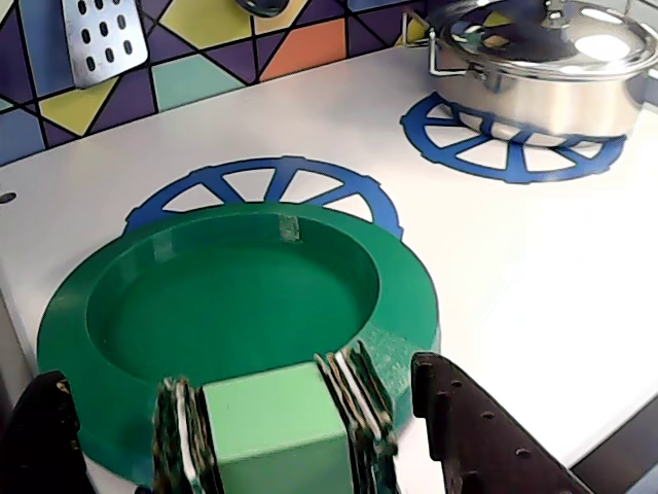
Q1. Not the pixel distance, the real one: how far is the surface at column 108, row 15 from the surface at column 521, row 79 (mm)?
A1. 201mm

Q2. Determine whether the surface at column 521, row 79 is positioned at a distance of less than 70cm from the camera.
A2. Yes

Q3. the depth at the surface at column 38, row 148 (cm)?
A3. 34.6cm

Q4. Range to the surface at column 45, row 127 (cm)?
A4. 34.4cm

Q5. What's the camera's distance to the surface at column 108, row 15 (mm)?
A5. 319mm

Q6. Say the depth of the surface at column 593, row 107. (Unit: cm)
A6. 31.0cm

